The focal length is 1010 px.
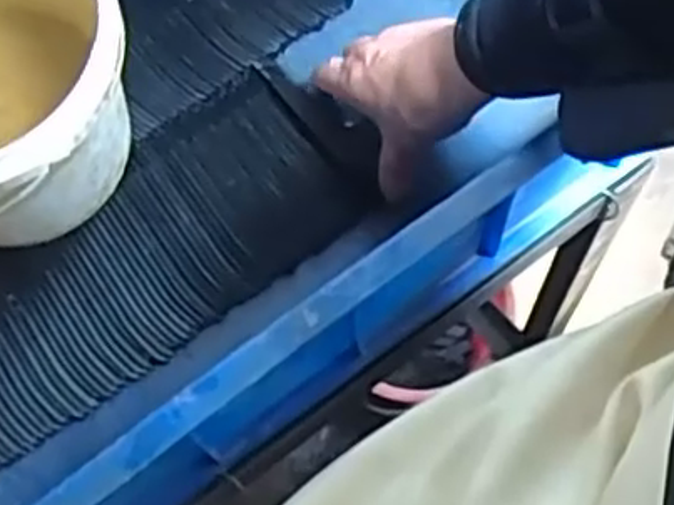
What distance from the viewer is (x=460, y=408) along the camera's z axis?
423 mm

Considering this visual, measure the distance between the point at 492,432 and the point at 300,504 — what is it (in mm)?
99

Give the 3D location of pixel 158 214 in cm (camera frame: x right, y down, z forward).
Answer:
(-10.8, -2.3, 61.0)

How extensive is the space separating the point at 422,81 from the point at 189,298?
193 millimetres

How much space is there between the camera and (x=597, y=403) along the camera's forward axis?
38.2cm

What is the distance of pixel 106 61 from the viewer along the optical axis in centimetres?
48.8

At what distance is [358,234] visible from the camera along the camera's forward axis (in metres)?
0.594

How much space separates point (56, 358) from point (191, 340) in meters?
0.076

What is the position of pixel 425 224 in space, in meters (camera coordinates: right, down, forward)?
(0.039, -0.012, 0.448)

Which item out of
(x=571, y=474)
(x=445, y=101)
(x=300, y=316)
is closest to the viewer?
(x=571, y=474)

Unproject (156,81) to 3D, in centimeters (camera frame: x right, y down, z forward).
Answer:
(-11.5, -10.9, 63.9)

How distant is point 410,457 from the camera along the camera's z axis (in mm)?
438

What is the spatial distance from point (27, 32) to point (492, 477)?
38.6 cm

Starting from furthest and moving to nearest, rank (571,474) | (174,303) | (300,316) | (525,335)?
(525,335) > (174,303) > (300,316) > (571,474)

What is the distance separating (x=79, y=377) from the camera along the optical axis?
57.8 cm

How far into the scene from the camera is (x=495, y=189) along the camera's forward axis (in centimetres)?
45.4

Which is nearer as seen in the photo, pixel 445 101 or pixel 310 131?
pixel 445 101

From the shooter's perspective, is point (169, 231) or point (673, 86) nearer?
point (673, 86)

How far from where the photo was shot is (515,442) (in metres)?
0.379

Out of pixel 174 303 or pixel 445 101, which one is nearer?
pixel 445 101

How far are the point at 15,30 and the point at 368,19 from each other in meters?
0.222

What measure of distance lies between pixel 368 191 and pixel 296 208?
0.044 meters

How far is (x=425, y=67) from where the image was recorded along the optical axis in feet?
1.642
